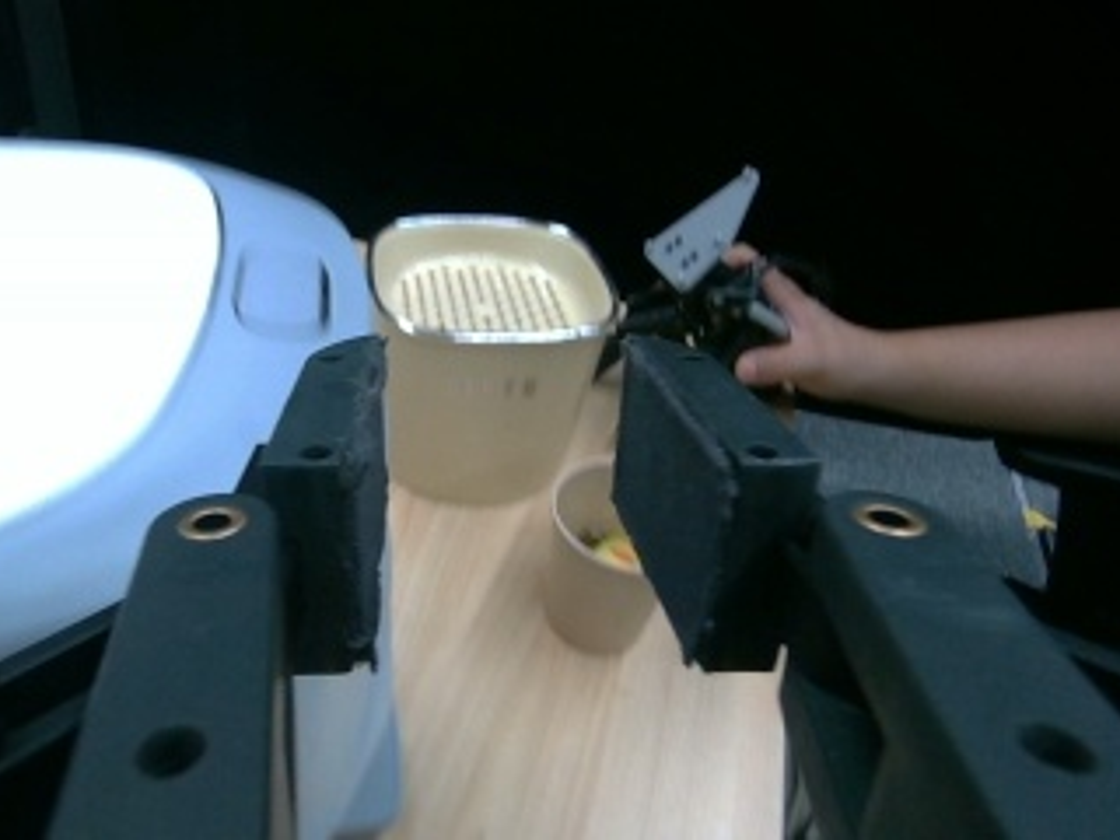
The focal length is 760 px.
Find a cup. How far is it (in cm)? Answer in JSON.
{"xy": [596, 589], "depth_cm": 36.5}
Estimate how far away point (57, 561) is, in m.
0.122
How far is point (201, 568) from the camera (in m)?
0.068
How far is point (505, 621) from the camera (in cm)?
41.4
